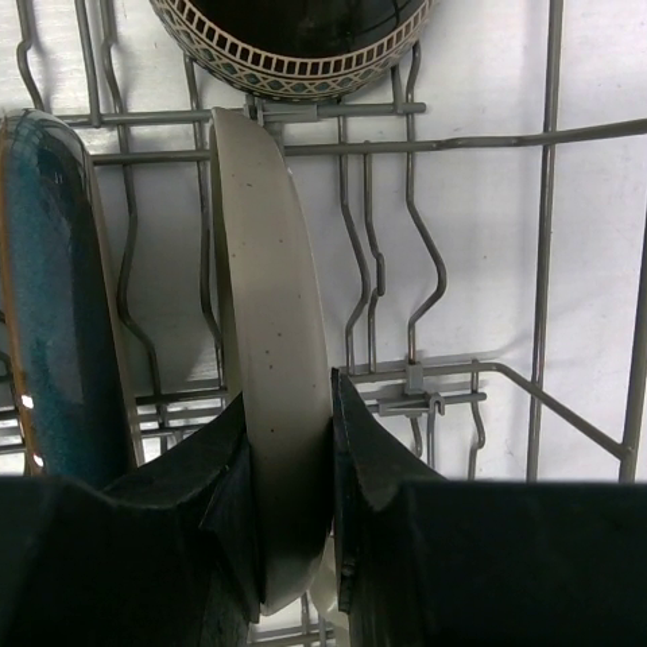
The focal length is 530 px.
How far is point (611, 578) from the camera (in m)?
0.030
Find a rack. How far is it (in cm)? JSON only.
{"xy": [166, 423], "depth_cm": 23.7}
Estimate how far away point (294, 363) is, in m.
0.110
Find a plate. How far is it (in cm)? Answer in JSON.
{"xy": [271, 313], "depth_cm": 11.0}
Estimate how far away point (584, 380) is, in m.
0.266
